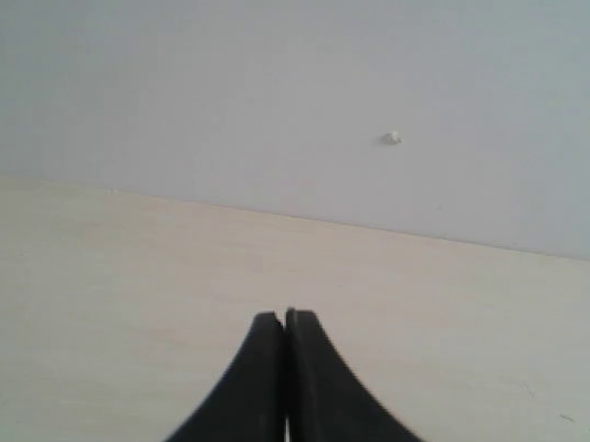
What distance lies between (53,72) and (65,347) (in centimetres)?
34.7

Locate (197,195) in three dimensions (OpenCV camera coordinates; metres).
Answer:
(-0.127, -0.034, 0.702)

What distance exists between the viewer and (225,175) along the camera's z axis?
686 mm

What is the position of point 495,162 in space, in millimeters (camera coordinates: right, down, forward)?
(242, -70, 667)

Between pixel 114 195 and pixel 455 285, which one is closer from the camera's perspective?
pixel 455 285

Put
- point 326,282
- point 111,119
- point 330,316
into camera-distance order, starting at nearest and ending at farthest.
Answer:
point 330,316 < point 326,282 < point 111,119

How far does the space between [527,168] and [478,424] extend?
35.3 cm

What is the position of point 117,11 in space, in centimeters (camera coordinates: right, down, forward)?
(-19.3, -22.8, 58.5)

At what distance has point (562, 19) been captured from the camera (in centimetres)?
58.0

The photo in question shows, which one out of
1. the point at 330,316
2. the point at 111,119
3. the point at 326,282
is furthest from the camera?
the point at 111,119

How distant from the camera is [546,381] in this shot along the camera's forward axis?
49.5 cm

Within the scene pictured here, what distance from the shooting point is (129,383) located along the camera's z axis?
1.335ft

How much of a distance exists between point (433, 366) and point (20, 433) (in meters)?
0.328

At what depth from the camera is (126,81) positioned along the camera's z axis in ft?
2.052

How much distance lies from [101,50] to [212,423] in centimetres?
61.3

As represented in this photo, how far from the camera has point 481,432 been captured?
1.391 ft

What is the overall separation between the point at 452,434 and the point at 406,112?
1.183 feet

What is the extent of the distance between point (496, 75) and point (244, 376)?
1.977 ft

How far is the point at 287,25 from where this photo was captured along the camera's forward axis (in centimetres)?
58.8

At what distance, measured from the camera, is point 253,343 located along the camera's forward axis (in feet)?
0.328

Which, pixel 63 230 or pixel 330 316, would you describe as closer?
pixel 330 316

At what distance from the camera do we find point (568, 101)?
2.052 ft
